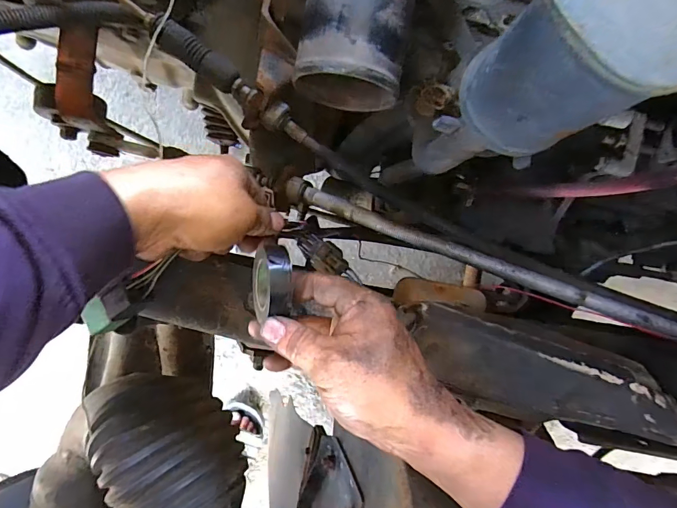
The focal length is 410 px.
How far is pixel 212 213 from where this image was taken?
0.257 metres

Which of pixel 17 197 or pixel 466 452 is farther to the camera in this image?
pixel 466 452

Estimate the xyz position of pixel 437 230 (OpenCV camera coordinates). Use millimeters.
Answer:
(102, -24, 426)

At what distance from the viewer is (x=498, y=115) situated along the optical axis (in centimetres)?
19.8

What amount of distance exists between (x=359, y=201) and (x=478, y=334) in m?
0.338

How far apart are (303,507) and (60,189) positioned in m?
0.476

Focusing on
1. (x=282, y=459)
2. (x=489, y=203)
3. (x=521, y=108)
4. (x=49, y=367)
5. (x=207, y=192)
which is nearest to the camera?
(x=521, y=108)

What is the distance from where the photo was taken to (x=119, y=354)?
1.906 ft

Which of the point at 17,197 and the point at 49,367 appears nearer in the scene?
the point at 17,197

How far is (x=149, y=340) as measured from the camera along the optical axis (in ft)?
1.924

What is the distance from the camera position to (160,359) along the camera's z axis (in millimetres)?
590

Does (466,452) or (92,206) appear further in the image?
(466,452)

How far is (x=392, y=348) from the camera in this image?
0.247 m

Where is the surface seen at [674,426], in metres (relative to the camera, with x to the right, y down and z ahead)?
(0.236, 0.122, 0.295)

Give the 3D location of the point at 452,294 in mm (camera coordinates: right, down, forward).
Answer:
(111, 40, 403)

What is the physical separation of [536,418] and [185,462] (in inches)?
11.76

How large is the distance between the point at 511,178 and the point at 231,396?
812mm

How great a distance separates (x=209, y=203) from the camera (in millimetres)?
256

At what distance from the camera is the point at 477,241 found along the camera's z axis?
43.6cm

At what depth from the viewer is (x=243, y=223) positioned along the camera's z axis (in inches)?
10.91

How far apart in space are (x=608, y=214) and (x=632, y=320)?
0.371ft

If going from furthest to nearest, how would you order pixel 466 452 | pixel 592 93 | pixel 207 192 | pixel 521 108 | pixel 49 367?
1. pixel 49 367
2. pixel 207 192
3. pixel 466 452
4. pixel 521 108
5. pixel 592 93

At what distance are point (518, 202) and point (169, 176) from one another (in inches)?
13.22
